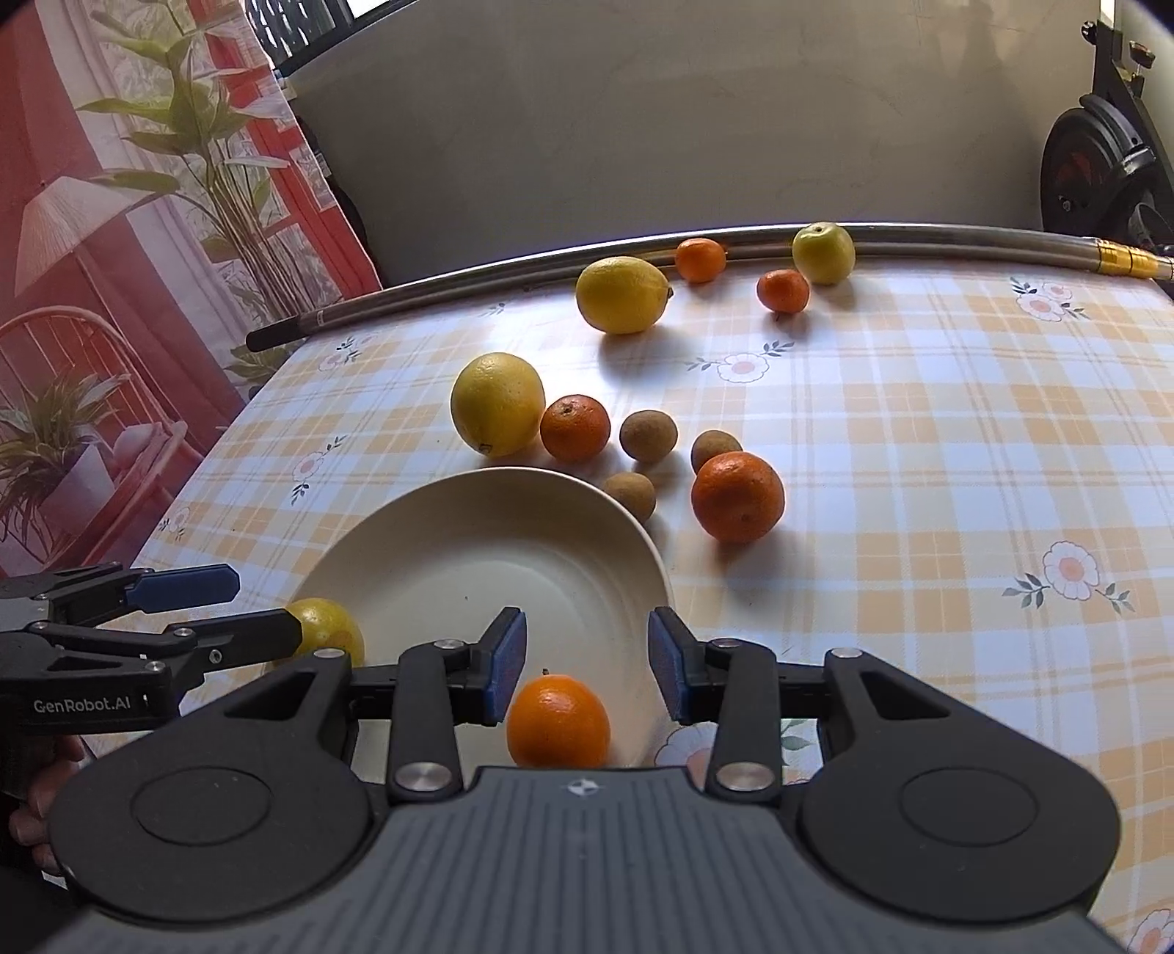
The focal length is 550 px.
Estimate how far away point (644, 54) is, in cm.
100.3
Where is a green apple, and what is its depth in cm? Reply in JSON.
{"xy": [821, 249], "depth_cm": 33.2}
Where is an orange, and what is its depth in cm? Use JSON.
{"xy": [739, 498], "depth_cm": 21.3}
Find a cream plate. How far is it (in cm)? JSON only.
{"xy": [470, 544], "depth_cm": 27.2}
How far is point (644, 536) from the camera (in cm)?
21.6
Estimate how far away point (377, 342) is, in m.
0.505
